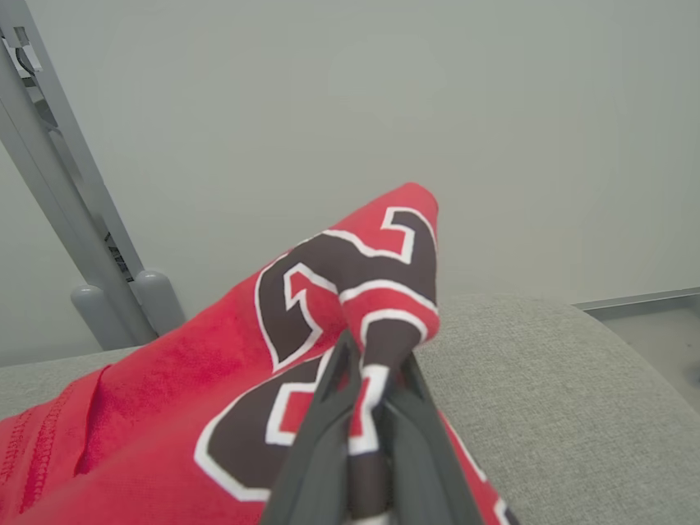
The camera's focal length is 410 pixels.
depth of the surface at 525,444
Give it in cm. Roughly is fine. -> 18 cm from the camera.
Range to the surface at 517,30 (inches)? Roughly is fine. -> Maybe 16 in.
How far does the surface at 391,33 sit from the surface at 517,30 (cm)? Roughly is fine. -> Around 13 cm, point to point.
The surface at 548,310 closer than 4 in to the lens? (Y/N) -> N
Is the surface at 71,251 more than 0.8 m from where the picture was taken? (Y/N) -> N
